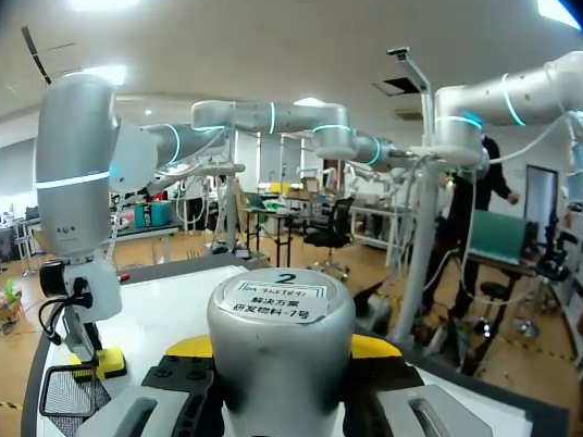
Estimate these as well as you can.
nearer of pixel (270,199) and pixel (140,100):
Pixel (140,100).
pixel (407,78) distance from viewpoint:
2.47 m.
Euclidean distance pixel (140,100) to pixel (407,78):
4.08 m.
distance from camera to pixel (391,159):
0.88 m.
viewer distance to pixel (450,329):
0.83 m.
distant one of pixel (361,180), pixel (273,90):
Pixel (361,180).
